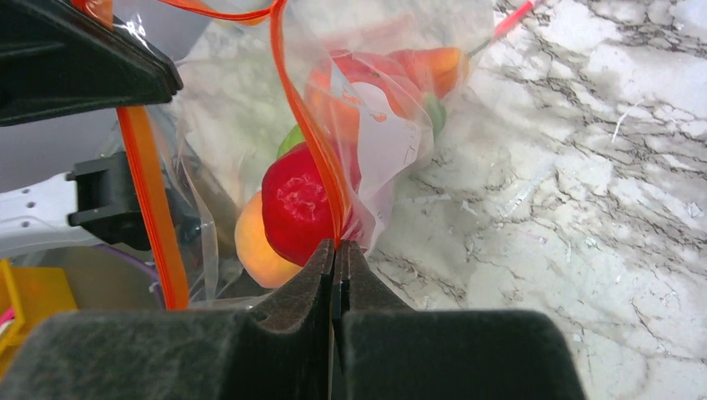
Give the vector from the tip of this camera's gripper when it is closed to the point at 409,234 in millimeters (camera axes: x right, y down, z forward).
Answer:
(58, 12, 195)

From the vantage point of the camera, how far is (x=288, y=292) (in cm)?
9.0

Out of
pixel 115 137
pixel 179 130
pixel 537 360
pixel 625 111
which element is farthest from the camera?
pixel 115 137

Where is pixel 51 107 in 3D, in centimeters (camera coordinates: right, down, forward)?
(-12.0, -3.7, 14.0)

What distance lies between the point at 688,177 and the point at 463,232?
0.543 feet

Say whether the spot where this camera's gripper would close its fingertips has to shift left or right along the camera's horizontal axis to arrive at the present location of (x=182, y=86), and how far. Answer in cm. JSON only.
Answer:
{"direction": "left", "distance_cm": 6.3}

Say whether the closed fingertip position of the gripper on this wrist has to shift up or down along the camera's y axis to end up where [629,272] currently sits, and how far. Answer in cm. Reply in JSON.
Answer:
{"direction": "down", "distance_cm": 3.3}

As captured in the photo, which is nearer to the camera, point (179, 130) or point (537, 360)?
point (537, 360)

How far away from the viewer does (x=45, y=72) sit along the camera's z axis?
0.132 m

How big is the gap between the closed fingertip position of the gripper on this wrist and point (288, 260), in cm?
6.6

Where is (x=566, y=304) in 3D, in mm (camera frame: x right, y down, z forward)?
(163, 79, 277)

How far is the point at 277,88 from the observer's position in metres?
0.458

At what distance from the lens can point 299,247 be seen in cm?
18.7

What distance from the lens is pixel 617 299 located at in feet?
0.866

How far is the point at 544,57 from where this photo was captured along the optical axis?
12.66 inches

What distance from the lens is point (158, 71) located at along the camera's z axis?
0.132 meters

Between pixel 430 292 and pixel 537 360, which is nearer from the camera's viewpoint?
pixel 537 360

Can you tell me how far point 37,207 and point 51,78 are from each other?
0.266 metres

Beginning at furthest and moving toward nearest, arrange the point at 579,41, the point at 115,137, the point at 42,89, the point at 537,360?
1. the point at 115,137
2. the point at 579,41
3. the point at 42,89
4. the point at 537,360

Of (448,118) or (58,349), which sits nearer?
(58,349)

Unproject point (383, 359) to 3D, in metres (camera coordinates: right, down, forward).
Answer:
(0.002, 0.014, 0.032)

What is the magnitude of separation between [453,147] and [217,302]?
12.30 inches

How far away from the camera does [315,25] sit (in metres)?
0.450

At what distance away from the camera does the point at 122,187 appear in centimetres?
34.1

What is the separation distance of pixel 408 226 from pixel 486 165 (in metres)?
0.091

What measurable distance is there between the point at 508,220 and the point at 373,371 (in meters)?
0.306

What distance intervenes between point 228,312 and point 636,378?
0.321 metres
